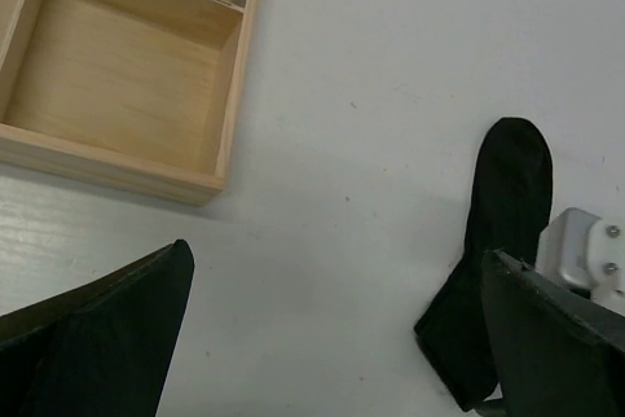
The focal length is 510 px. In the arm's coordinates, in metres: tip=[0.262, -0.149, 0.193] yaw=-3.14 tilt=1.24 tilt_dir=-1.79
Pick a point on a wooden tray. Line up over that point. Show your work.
Wooden tray: pixel (93, 69)
Where the gripper would land: (179, 302)
Offset right in the image ≈ -0.067 m
Offset up in the image ≈ 0.132 m
Image right, in the arm's axes = (cos(yaw), sin(yaw)) = (cos(-3.14), sin(-3.14)) = (-1.000, -0.002)
Image up, in the arm's axes = (-sin(yaw), cos(yaw)) = (0.002, -1.000)
Move = offset right × image right + offset up × image up = -0.067 × (-1.000, -0.002) + 0.132 × (0.002, -1.000) = (0.067, -0.132) m
New position = tip + move = (0.262, -0.149) + (0.067, -0.132) = (0.329, -0.281) m
Distance to move = √(0.067² + (-0.132)²) = 0.148 m
Lined up before moving (within 0.02 m)? 0.148 ≥ 0.02, so no
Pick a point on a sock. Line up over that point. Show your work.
Sock: pixel (510, 202)
Where the gripper would land: (179, 302)
Offset right in the image ≈ 0.264 m
Offset up in the image ≈ 0.100 m
Image right, in the arm's axes = (cos(yaw), sin(yaw)) = (cos(-3.14), sin(-3.14)) = (-1.000, -0.002)
Image up, in the arm's axes = (-sin(yaw), cos(yaw)) = (0.002, -1.000)
Move = offset right × image right + offset up × image up = 0.264 × (-1.000, -0.002) + 0.100 × (0.002, -1.000) = (-0.264, -0.101) m
New position = tip + move = (0.262, -0.149) + (-0.264, -0.101) = (-0.002, -0.250) m
Distance to move = √((-0.264)² + (-0.101)²) = 0.283 m
Lined up before moving (within 0.02 m)? 0.283 ≥ 0.02, so no
